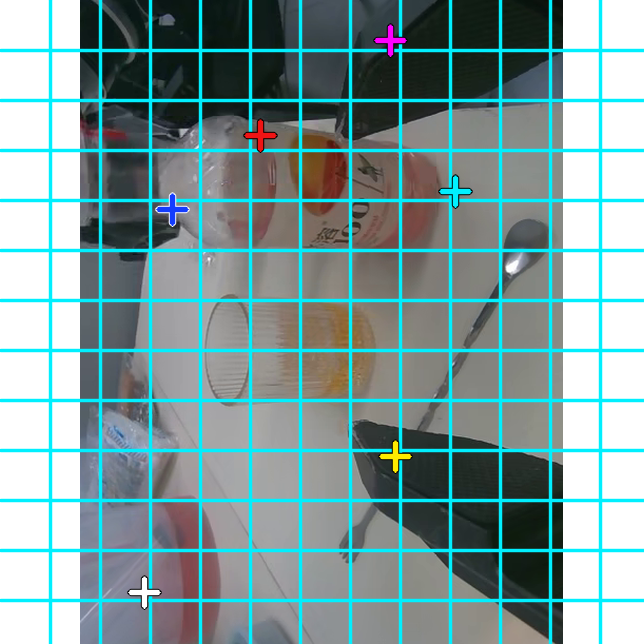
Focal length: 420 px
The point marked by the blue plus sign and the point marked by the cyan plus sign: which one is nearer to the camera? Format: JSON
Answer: {"result": "point marked by the blue plus sign"}
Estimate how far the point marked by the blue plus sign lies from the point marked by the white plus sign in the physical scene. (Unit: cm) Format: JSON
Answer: {"result_cm": 40.1}
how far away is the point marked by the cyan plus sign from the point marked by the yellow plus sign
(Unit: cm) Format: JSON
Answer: {"result_cm": 19.4}
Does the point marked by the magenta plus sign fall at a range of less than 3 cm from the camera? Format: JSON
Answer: {"result": false}
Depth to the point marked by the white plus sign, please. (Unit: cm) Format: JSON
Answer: {"result_cm": 40.5}
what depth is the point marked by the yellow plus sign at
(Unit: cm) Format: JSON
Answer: {"result_cm": 7.7}
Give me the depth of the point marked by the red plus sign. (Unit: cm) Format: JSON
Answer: {"result_cm": 18.4}
